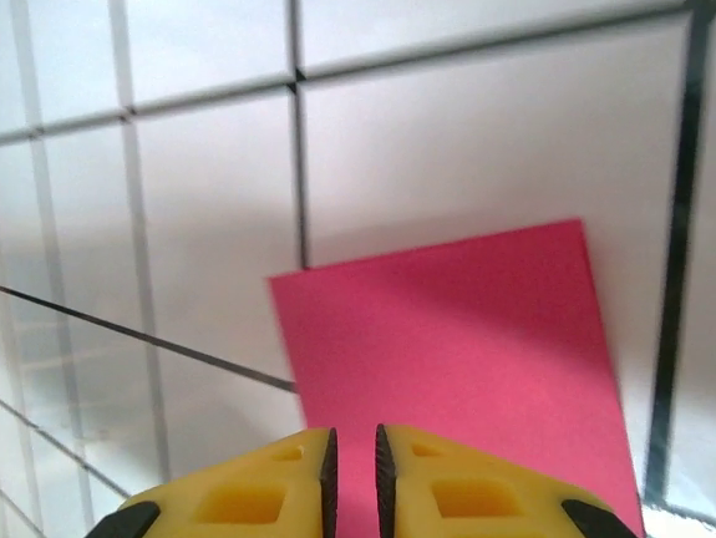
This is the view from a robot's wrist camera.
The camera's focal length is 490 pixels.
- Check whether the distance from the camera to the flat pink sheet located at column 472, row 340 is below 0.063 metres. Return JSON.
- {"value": false}
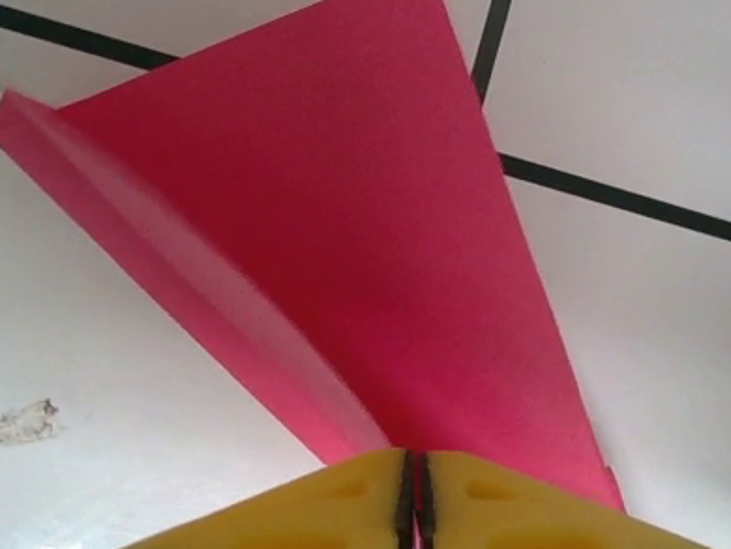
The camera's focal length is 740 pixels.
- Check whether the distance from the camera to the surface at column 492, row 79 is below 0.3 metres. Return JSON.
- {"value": true}
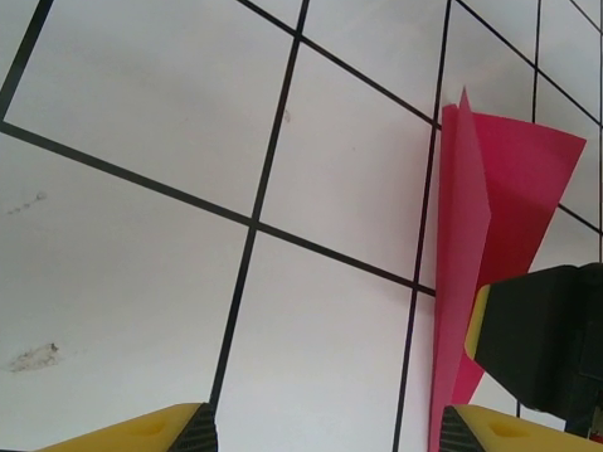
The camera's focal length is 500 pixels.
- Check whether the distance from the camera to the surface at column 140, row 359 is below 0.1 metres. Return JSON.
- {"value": false}
